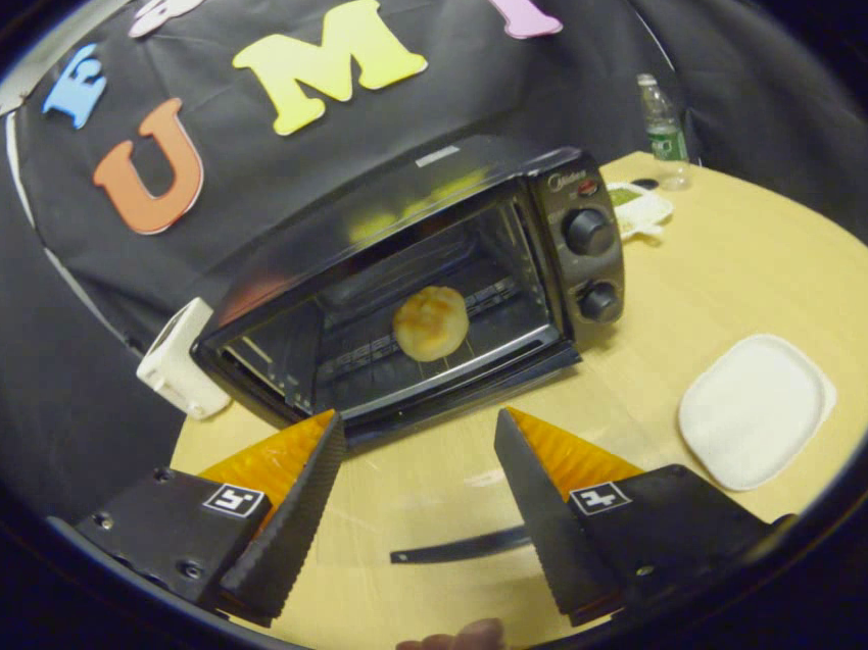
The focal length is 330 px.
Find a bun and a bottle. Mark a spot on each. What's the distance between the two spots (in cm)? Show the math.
Bun: pixel (430, 321), depth ≈ 32.9 cm
Bottle: pixel (662, 120), depth ≈ 32.2 cm
Gap across the image ≈ 49.4 cm
Depth gap = 32.9 − 32.2 = 0.7 cm
Total distance = √(gap across the image² + depth gap²) = √(49.4² + 0.7²) = 49.4 cm
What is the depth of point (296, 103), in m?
0.53
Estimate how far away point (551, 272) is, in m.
0.25
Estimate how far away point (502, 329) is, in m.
0.31
